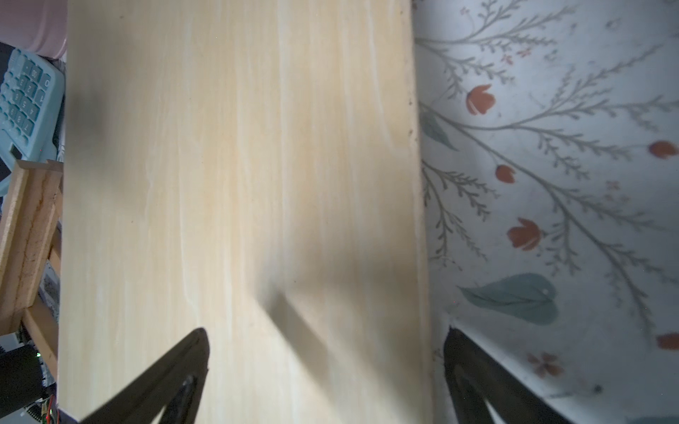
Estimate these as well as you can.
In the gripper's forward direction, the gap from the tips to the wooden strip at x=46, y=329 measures 11 centimetres.
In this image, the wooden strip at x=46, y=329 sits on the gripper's left.
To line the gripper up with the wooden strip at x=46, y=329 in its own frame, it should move 31 centimetres left and 14 centimetres down.
